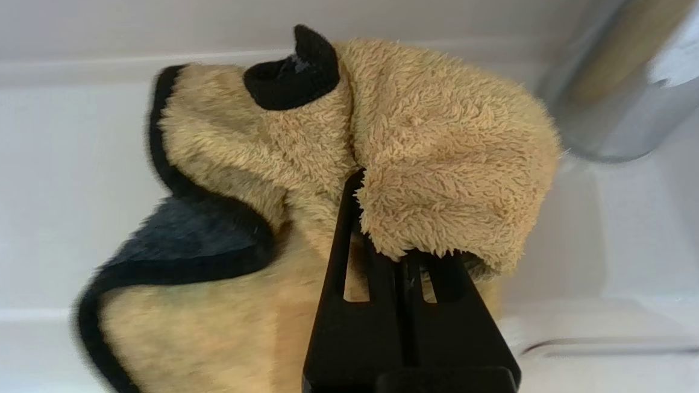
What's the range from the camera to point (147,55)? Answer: 0.198m
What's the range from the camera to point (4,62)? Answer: 0.200m
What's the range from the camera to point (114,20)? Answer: 0.182m
